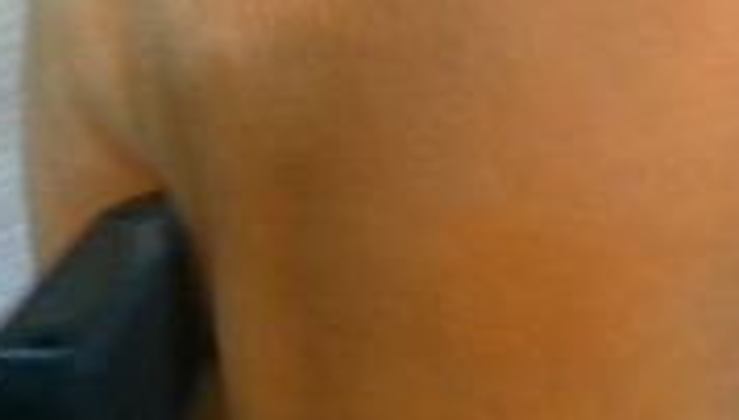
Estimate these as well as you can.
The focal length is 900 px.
**Question:** depth from camera for the point at (x=483, y=147)
Give it in mm.
**Answer:** 77 millimeters

**Question:** Give me the depth of the point at (x=521, y=22). Give it in mm.
**Answer:** 79 millimeters

**Question:** how far away is the point at (x=18, y=392) from the camera in this shot
Give it in mm.
**Answer:** 66 millimeters

**Question:** Along the viewing direction, how far away is the point at (x=151, y=338) in mm?
**Answer:** 80 millimeters

**Question:** How far off is the point at (x=371, y=35) from whoever took this picture in mm?
**Answer:** 80 millimeters

**Question:** What's the distance from my viewpoint to the point at (x=678, y=289) in mm?
**Answer:** 78 millimeters

**Question:** Tell me how far it is between the point at (x=678, y=289) and the point at (x=151, y=338). Give it in mm.
**Answer:** 46 millimeters

**Question:** Could you estimate how far the point at (x=359, y=417) is from the camera in mm?
**Answer:** 81 millimeters

